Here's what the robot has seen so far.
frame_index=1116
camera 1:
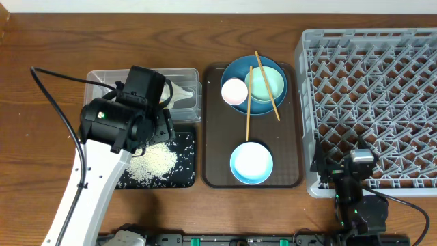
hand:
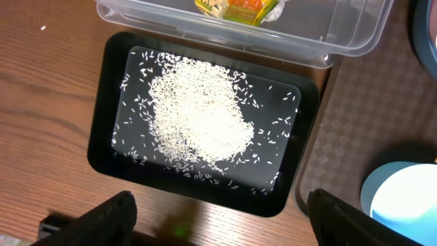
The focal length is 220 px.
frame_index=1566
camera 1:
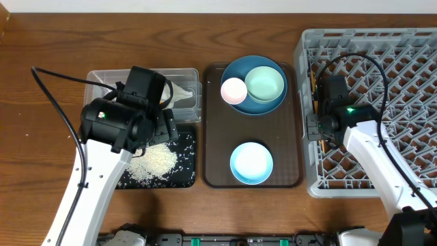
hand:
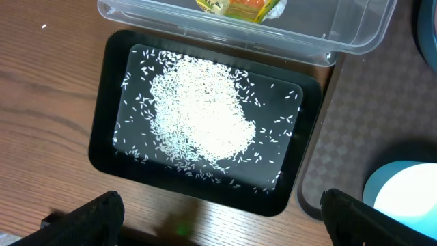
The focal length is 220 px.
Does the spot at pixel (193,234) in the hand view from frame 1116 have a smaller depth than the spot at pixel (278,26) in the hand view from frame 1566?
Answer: No.
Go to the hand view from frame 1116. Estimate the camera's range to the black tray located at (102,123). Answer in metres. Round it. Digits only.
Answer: 0.31
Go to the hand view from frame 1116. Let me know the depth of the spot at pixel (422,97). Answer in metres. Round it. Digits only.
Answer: 0.30
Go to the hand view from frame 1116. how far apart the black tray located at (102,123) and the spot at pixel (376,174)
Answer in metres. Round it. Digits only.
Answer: 0.38
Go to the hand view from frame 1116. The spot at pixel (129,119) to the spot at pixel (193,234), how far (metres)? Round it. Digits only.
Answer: 0.20
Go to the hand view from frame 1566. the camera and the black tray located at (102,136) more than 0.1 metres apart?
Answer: Yes.
